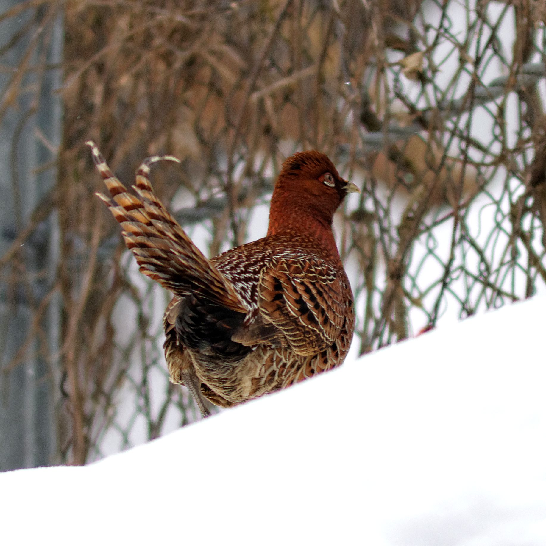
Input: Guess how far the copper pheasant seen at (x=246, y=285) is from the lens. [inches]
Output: Approximately 41.1 in.
